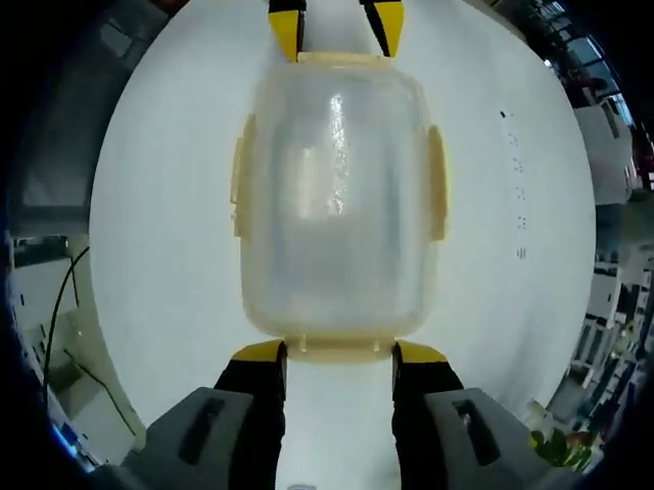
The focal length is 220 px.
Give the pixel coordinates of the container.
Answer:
[337, 194]

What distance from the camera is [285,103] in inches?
6.35

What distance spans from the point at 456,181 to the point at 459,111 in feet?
0.324

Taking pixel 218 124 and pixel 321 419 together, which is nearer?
pixel 218 124

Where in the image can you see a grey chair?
(51, 152)

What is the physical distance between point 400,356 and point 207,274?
6.72 inches

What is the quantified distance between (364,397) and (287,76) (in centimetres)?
35.9

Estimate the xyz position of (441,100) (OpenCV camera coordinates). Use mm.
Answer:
(126, -177, 190)

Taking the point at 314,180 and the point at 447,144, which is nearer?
the point at 314,180

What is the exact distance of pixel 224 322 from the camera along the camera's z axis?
17.7 centimetres

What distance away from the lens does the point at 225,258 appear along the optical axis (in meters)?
0.174

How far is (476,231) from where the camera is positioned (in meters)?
0.204

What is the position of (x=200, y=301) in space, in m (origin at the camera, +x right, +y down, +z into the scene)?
(-0.128, 0.050, 0.172)

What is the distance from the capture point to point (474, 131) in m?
0.198

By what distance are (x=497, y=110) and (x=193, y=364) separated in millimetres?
517

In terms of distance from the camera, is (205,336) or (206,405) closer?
(206,405)

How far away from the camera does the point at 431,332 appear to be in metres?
0.205

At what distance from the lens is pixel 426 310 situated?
20.2cm

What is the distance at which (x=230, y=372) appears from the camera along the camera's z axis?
71 mm
